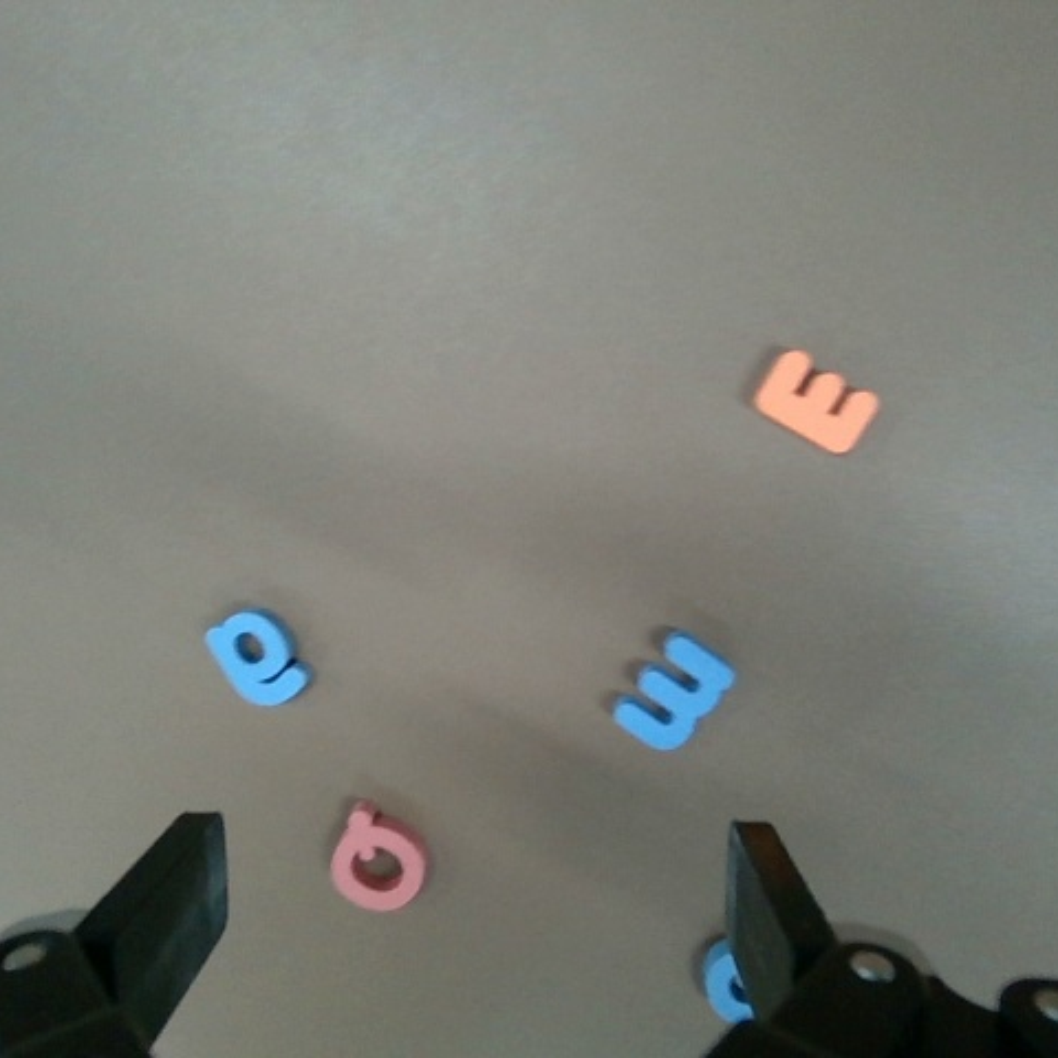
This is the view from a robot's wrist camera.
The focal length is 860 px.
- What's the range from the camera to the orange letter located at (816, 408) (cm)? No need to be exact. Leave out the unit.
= 25
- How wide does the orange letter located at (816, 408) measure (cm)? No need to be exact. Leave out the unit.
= 2
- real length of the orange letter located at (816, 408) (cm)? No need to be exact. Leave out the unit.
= 3
